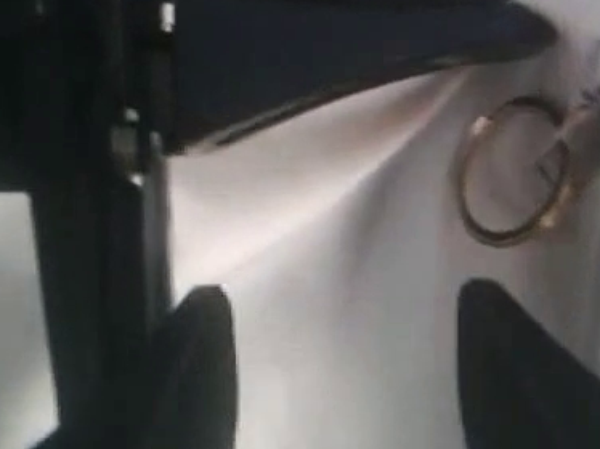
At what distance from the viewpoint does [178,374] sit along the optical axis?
9.4cm

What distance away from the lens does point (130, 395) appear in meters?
0.090

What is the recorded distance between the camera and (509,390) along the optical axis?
0.092 m

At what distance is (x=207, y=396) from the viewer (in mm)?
104

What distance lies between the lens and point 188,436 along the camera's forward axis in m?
0.094

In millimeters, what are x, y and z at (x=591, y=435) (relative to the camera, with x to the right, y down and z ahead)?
(28, 20, 78)

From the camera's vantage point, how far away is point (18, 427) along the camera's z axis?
26.6 centimetres

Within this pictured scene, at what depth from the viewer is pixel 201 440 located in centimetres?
10.1

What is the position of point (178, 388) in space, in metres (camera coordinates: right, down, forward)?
(-0.014, 0.018, 0.092)

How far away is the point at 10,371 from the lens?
273 mm

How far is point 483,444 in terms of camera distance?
107 mm

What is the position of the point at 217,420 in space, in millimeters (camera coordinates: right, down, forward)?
(-11, 26, 110)
